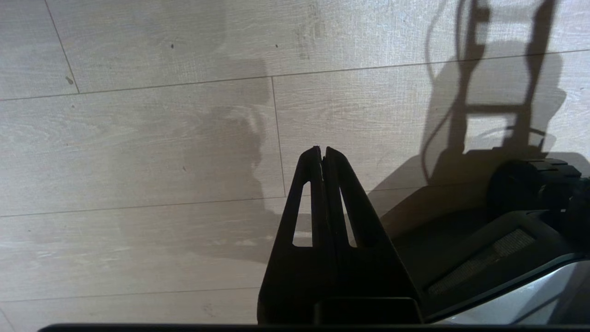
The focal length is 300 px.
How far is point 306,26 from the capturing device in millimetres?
399

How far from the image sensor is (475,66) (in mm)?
418

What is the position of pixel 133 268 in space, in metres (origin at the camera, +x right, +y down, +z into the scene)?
(-0.312, 0.191, 0.567)

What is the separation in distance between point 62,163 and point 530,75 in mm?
723

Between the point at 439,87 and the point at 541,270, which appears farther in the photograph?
the point at 439,87

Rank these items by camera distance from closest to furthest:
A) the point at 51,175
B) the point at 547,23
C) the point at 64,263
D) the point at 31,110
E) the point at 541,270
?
the point at 541,270 < the point at 547,23 < the point at 31,110 < the point at 51,175 < the point at 64,263

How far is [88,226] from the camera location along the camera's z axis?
1.742 feet

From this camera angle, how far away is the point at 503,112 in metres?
0.444

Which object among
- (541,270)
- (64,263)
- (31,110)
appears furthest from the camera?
(64,263)

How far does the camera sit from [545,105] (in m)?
0.439

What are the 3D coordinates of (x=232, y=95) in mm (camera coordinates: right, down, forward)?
(-95, -106, 437)

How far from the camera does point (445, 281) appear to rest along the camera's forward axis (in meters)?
0.317

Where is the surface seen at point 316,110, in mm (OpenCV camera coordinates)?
(28, -85, 445)

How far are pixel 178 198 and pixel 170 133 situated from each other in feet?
0.375

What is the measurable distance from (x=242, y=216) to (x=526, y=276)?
39.2 cm

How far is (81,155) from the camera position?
47.6 centimetres

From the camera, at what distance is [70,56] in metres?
0.416

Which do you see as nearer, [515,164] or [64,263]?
[515,164]

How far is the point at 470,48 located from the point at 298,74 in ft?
0.779

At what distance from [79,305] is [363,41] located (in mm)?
731

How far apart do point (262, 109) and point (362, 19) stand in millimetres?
182

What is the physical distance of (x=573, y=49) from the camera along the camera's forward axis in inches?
16.05

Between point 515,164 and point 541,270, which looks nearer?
point 541,270
